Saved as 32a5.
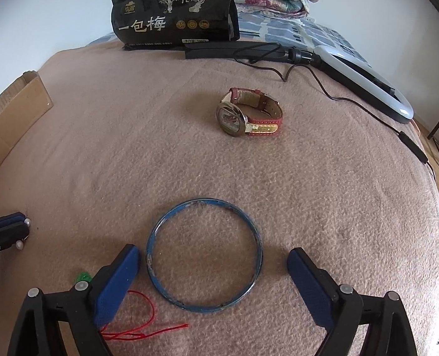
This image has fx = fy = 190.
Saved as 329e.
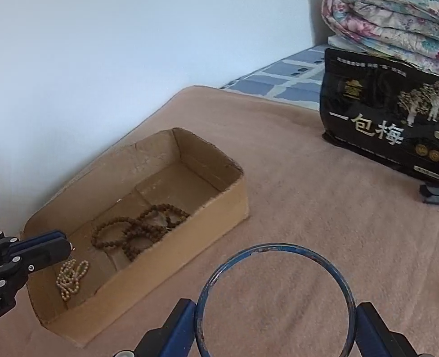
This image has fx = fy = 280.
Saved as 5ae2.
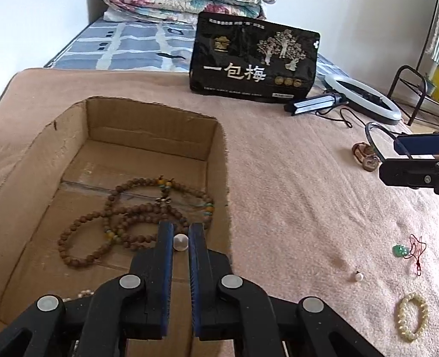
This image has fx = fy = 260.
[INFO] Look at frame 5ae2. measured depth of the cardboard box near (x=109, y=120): 29.0 centimetres.
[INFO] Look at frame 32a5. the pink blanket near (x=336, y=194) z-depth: 13.4 centimetres.
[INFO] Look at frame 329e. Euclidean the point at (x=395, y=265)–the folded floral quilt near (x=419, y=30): 89.8 centimetres.
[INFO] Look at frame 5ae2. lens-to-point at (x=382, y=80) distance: 190.1 centimetres.
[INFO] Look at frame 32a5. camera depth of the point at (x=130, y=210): 12.1 centimetres.
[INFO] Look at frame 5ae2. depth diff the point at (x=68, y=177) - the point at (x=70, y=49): -35.0 centimetres.
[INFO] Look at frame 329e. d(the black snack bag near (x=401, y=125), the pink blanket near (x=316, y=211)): 16.7 centimetres.
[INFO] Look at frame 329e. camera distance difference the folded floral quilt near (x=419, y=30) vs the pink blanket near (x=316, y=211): 36.2 centimetres.
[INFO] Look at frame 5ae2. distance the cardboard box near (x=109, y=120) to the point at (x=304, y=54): 37.0 centimetres.
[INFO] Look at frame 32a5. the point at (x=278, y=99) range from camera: 20.0 centimetres.
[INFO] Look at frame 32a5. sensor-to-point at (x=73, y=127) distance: 17.0 centimetres.
